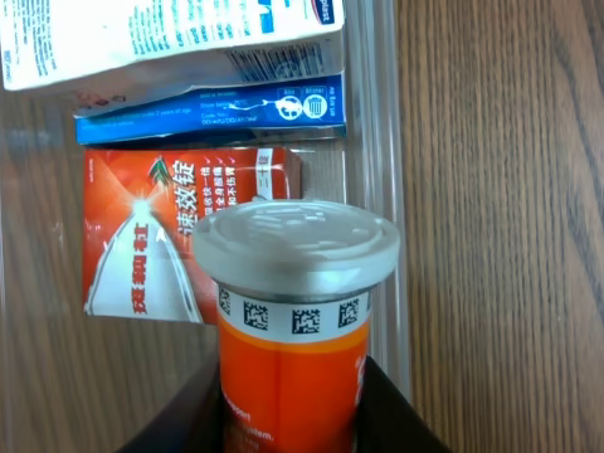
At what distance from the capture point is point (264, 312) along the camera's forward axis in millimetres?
66

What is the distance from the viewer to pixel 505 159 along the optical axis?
0.18 m

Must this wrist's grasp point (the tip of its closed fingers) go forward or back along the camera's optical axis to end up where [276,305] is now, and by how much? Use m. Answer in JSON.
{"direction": "back", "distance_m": 0.030}

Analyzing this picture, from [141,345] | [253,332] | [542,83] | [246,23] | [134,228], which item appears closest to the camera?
[253,332]

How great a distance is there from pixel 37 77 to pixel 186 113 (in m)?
0.05

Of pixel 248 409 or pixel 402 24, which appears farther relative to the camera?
pixel 402 24

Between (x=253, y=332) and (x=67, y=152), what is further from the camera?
(x=67, y=152)

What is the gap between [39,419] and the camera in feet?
0.69

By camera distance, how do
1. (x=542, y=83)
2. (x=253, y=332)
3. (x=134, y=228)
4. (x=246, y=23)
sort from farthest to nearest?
(x=542, y=83) → (x=134, y=228) → (x=246, y=23) → (x=253, y=332)

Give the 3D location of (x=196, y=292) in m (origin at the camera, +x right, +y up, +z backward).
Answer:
(-0.040, -0.025, -0.152)

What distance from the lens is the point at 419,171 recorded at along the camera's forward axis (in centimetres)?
18.3

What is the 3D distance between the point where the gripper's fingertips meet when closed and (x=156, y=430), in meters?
0.04

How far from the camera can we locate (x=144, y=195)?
0.15 meters

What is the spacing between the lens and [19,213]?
8.10 inches

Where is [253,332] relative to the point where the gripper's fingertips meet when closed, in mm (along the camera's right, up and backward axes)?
(-4, 16, 27)

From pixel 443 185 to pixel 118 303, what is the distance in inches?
5.70

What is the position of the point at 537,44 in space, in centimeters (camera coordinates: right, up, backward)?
(10.0, 7.8, -17.6)

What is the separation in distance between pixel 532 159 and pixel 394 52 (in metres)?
0.08

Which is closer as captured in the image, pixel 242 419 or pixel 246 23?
pixel 242 419

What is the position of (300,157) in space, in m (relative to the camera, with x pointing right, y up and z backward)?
(-0.001, 0.031, -0.183)

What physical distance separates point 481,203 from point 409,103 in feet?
0.18

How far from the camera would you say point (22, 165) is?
205 mm

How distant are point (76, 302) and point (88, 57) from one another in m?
0.14

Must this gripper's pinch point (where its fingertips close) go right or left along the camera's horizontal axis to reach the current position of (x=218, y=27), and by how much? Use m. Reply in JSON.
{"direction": "left", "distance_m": 0.019}

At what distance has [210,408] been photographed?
0.07 meters

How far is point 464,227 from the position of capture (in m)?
0.18
